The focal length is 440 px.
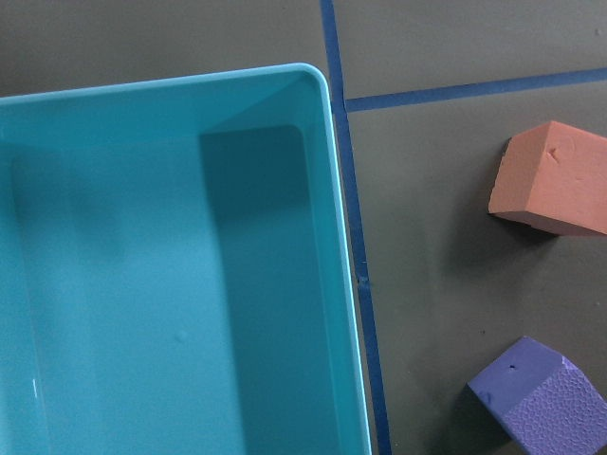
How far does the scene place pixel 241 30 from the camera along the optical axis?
0.329 meters

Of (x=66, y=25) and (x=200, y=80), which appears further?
(x=66, y=25)

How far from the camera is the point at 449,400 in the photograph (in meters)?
0.344

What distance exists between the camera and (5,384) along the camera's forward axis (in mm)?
310

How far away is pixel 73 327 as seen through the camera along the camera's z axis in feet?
1.086

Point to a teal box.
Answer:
[327,237]

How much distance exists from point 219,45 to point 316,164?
123 millimetres

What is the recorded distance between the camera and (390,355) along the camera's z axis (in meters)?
0.341

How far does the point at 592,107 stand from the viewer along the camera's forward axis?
339 millimetres

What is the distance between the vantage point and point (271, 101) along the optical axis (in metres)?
0.277

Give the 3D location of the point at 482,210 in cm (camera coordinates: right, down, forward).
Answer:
(13.7, -1.5, 34.0)

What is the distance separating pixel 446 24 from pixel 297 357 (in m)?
0.278

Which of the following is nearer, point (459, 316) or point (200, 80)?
point (200, 80)

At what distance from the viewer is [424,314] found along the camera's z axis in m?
0.341

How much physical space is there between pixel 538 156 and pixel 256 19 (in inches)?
8.72

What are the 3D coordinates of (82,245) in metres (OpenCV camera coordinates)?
(-0.166, 0.012, 0.329)

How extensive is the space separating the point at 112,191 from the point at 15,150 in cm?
7.2
